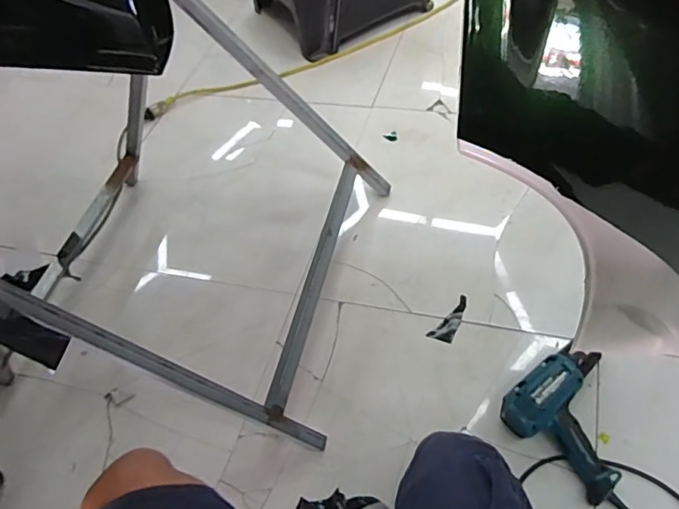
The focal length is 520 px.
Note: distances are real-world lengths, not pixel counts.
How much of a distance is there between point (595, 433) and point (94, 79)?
5.646ft

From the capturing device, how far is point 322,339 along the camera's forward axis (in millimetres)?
1029

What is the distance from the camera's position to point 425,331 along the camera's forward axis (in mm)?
991

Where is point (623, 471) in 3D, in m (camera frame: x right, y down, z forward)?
(0.447, 0.342, 0.775)

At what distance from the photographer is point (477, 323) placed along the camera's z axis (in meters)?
0.986

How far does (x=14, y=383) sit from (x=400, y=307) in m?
0.769

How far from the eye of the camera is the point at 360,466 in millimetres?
873

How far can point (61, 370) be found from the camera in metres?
1.130

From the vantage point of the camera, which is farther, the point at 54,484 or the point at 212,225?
the point at 212,225

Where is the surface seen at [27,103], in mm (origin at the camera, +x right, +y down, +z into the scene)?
(-877, -433, 1607)

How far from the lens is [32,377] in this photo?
111.2 centimetres

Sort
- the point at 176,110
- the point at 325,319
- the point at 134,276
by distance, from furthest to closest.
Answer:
the point at 176,110
the point at 134,276
the point at 325,319

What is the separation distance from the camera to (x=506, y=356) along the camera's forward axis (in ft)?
3.087

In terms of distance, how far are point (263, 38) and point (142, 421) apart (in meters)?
1.238

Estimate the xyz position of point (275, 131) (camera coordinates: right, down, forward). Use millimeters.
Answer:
(-167, -336, 1459)

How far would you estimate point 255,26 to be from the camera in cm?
177.7

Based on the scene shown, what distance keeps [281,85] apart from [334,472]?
0.720 meters

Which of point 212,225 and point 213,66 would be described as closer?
point 212,225

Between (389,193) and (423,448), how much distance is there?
0.624 m

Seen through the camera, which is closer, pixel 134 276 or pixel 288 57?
pixel 134 276

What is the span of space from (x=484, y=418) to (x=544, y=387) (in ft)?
0.397

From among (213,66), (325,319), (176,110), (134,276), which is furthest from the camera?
(213,66)

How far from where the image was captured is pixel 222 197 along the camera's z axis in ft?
4.293
